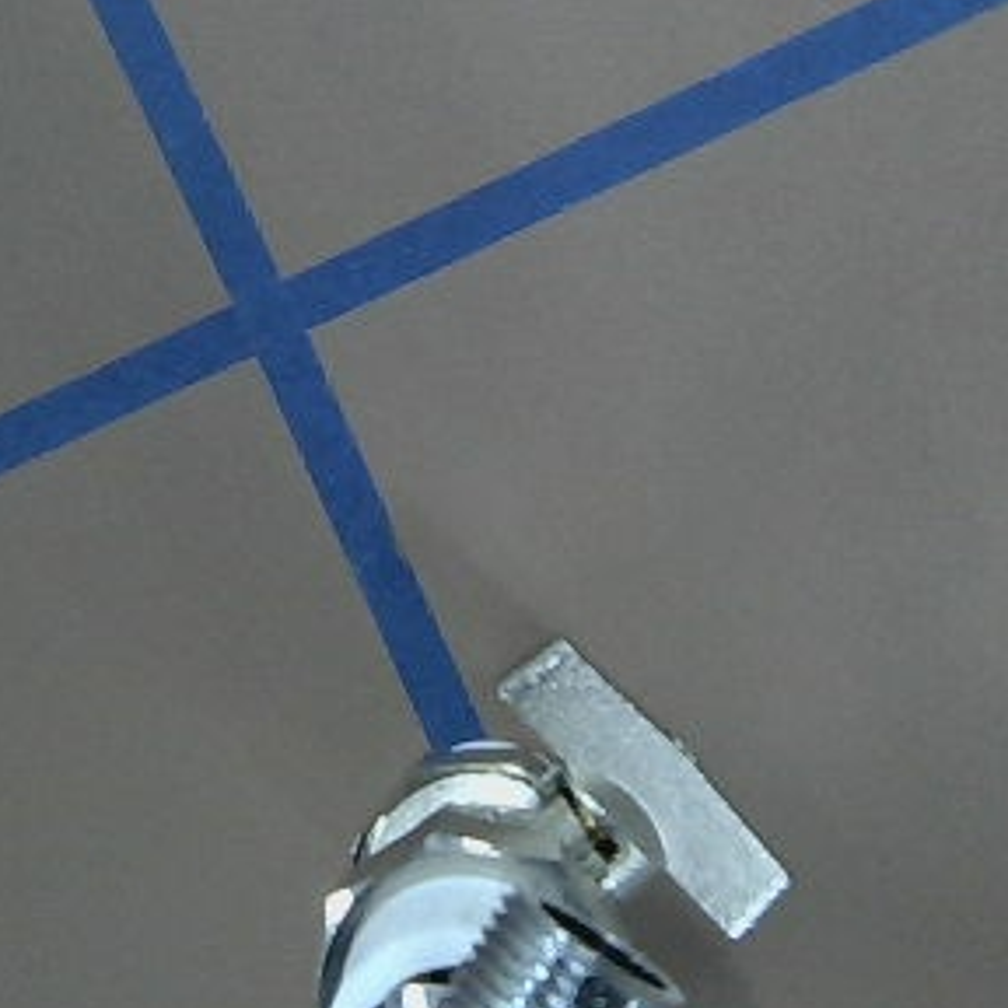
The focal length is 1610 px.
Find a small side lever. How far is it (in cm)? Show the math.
Pixel: (645, 785)
Edge pixels: (527, 663), (767, 909)
Span in the image = √((767 - 527)² + (909 - 663)²) = 344 px
Real span ≈ 4.8 cm
Depth = focal length · real span / span in the image = 1610 · 4.8 / 344 = 22.5 cm
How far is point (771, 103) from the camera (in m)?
0.275
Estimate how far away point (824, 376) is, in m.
0.275
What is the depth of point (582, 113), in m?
0.281
